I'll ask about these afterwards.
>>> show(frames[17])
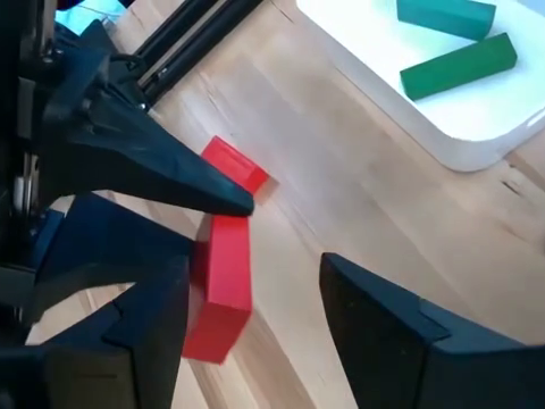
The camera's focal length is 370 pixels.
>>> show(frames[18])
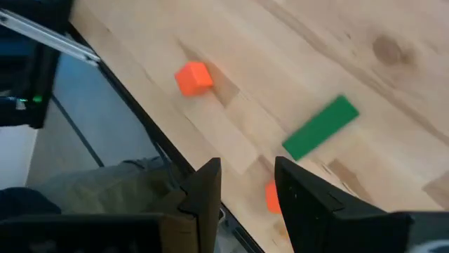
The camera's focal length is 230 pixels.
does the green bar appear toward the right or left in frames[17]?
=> right
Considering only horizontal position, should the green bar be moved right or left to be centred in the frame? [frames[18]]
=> left
